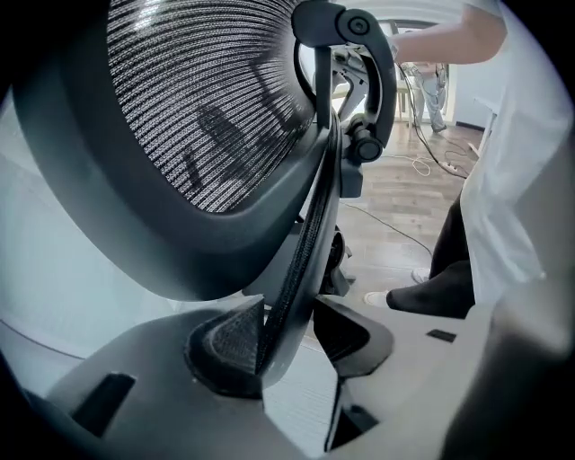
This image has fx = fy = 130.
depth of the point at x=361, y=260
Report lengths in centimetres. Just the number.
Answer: 101.0
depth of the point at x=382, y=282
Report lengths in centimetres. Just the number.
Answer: 86.1
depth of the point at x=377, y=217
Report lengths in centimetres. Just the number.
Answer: 111.5
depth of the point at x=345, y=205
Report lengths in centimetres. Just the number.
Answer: 132.4
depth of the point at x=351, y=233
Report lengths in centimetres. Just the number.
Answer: 115.7
